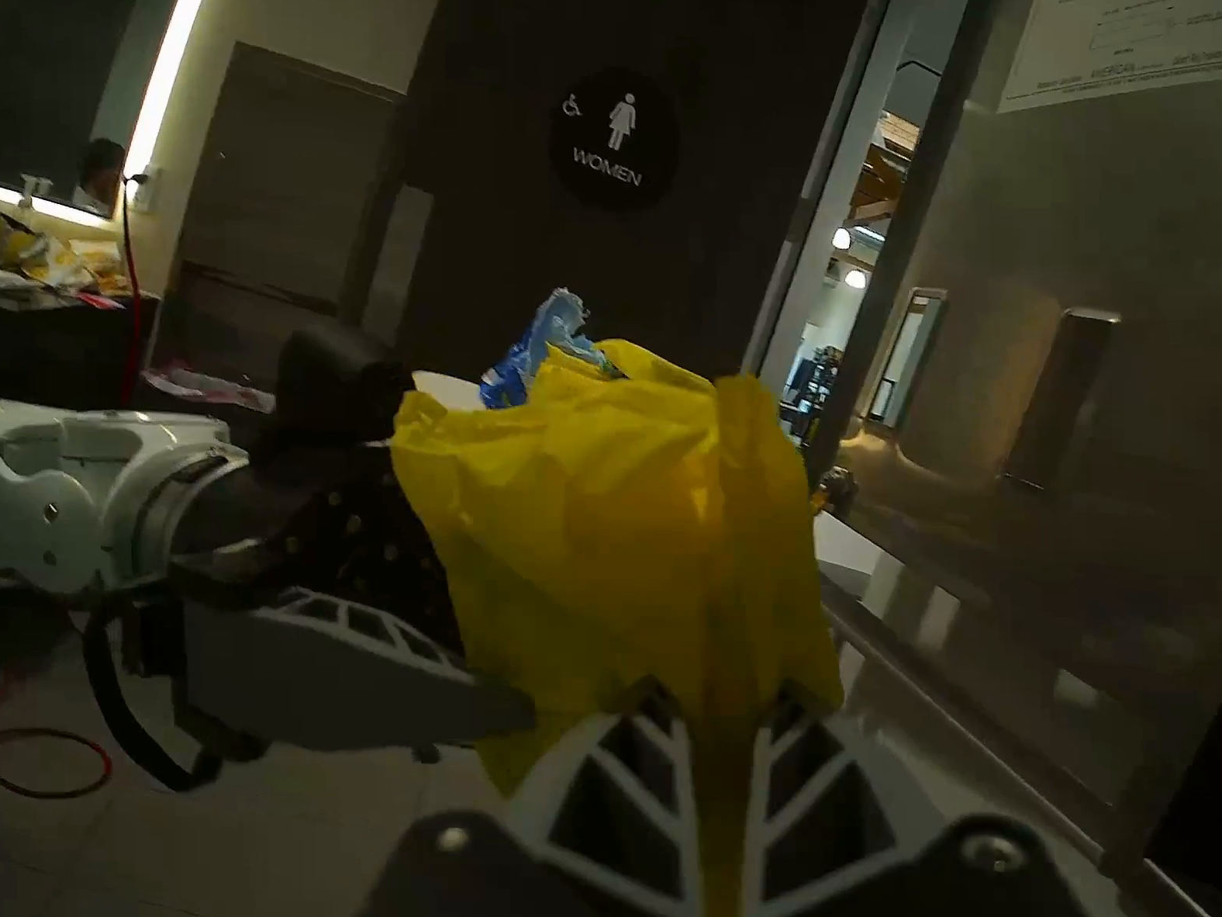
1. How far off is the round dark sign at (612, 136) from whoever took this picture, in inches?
About 64 inches
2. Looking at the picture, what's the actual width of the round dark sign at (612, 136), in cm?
About 28 centimetres
